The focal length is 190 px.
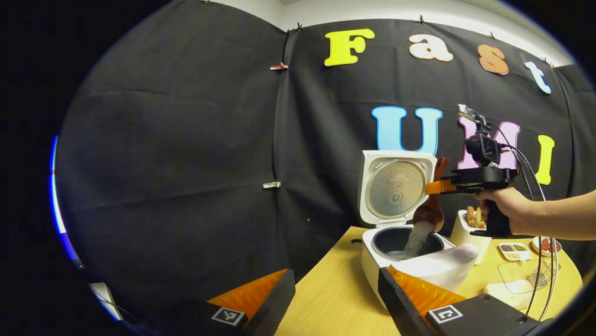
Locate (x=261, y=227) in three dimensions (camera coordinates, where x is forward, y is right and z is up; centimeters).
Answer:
(90.7, -19.5, -33.5)

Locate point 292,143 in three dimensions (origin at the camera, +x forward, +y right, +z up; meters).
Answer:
(1.001, -0.031, 0.148)

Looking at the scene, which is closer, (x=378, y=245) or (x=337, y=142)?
(x=378, y=245)

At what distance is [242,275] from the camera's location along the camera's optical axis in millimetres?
757

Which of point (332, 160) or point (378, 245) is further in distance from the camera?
point (332, 160)

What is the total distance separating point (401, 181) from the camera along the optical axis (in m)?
0.490

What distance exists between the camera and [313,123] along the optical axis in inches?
37.32

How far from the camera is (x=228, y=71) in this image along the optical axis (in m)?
0.703

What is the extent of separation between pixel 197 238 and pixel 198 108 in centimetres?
54.4

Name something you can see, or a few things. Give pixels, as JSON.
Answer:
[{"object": "open white rice cooker", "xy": [407, 247]}]

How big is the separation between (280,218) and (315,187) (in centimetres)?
27.8

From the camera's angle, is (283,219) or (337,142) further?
(283,219)

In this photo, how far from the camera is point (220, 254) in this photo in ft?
2.236

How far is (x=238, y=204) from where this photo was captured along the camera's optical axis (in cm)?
79.8

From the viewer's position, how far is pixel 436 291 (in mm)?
69

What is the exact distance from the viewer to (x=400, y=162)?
0.458 metres

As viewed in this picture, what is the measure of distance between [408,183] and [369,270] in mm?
311

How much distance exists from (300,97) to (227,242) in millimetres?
887
